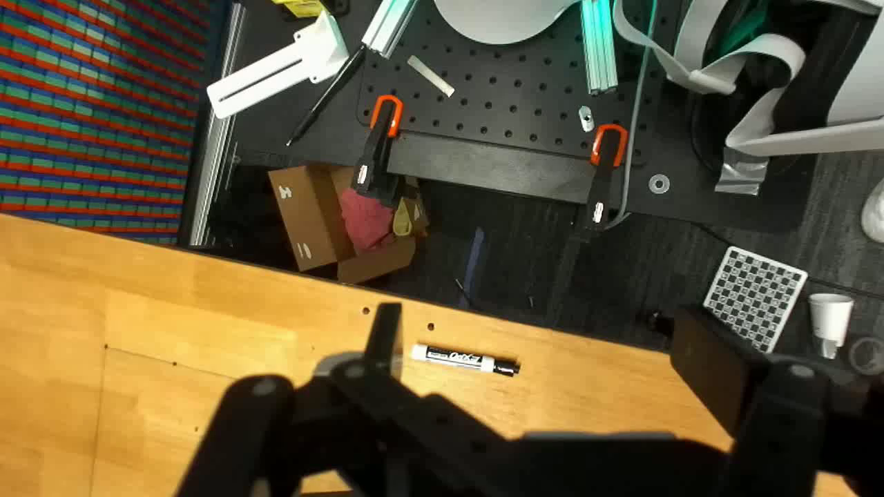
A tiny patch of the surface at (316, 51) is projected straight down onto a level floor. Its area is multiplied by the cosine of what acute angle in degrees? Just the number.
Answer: 18
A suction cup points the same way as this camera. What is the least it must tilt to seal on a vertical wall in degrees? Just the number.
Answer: 77
